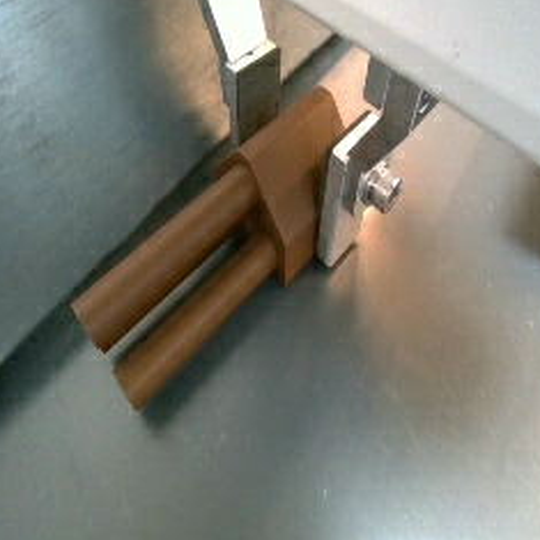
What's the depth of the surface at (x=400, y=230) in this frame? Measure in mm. Approximately 148 mm.
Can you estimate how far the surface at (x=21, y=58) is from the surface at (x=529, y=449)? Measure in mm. Approximately 191 mm.
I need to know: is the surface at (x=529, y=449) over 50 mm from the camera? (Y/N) Y.
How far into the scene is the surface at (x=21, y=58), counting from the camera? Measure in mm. Approximately 126 mm.
